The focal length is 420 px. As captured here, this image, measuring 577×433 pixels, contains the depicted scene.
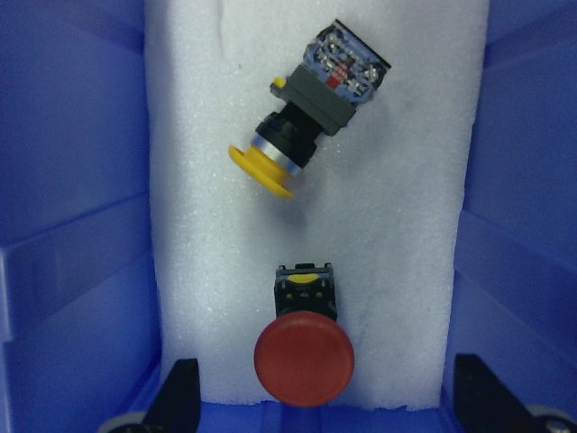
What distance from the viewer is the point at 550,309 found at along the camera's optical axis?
5.69 inches

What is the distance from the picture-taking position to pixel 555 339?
0.463 ft

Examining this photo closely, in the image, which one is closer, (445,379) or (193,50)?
(193,50)

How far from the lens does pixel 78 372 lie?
171 millimetres

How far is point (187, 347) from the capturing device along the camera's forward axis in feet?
0.783

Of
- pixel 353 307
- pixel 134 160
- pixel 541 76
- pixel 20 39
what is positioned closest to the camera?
pixel 20 39

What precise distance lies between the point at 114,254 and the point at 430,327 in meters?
0.170

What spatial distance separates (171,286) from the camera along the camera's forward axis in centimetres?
23.3

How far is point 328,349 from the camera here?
15.5cm

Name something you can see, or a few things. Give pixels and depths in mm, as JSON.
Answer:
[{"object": "yellow-capped button", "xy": [306, 135], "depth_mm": 192}, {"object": "red-capped button", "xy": [304, 363], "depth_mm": 156}]

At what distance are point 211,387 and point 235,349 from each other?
28 millimetres

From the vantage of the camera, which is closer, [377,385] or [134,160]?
[134,160]

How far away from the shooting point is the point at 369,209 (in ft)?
0.729

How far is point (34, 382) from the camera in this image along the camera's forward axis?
0.145 metres

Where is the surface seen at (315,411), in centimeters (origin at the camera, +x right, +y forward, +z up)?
(1.5, 24.4, -11.3)

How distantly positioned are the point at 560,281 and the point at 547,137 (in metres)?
0.052

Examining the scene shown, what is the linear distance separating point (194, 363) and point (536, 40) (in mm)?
176

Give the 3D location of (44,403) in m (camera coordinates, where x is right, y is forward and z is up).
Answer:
(-0.089, 0.151, -0.067)
